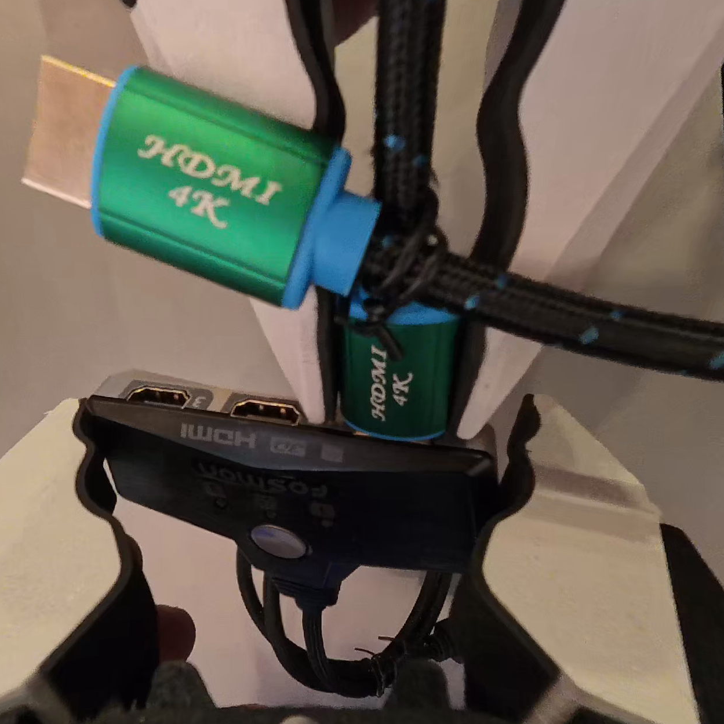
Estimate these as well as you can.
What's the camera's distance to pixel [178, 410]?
95 millimeters.
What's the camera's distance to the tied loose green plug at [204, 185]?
55 millimeters.
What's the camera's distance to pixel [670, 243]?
264 millimeters.
